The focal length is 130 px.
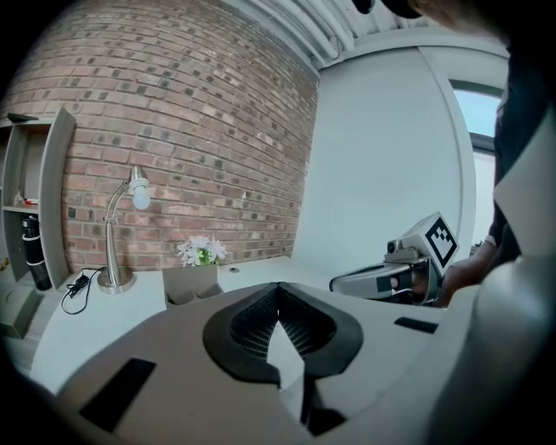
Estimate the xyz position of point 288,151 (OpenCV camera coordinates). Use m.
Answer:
(0.086, -0.485, 0.860)

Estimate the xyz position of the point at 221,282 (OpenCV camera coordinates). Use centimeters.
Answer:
(-24.2, 27.8, 52.6)

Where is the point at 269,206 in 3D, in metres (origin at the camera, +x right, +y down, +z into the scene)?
(-0.044, -0.091, 0.841)

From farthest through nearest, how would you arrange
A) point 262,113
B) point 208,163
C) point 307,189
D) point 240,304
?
point 307,189 > point 262,113 > point 208,163 > point 240,304

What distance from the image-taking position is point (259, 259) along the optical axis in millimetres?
866

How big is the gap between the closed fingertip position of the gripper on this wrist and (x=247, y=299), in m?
0.05

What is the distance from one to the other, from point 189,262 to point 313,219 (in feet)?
2.83

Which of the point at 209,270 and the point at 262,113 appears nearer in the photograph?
the point at 209,270

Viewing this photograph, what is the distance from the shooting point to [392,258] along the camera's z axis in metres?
0.17

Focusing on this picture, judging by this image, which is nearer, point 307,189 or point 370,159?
point 370,159

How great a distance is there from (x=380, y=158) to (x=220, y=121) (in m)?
1.01

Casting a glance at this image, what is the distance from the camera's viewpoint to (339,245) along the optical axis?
34.50 inches

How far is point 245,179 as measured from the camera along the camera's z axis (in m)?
0.69

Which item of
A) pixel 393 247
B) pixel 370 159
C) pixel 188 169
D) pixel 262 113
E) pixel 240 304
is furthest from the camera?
pixel 370 159

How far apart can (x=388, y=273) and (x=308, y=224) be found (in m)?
0.92

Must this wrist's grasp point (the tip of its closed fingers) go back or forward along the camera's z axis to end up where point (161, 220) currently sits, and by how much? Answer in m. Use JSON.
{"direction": "forward", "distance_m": 0.336}

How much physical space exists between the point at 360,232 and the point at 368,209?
0.16 meters

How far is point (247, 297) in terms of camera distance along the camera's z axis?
7.5cm

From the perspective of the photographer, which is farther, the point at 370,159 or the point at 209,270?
the point at 370,159

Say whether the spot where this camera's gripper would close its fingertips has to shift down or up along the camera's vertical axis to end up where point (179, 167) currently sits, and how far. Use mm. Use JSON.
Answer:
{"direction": "up", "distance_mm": 277}

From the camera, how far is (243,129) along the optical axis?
610 mm

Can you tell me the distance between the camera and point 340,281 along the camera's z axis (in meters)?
0.15

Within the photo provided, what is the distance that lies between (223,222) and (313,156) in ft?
2.92

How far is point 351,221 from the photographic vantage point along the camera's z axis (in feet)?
2.73

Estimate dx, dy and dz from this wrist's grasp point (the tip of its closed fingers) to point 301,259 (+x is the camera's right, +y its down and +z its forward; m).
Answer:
(0.201, 0.271, 0.941)

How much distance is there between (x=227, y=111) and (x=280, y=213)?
0.69 m

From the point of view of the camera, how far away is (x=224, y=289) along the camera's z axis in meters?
0.48
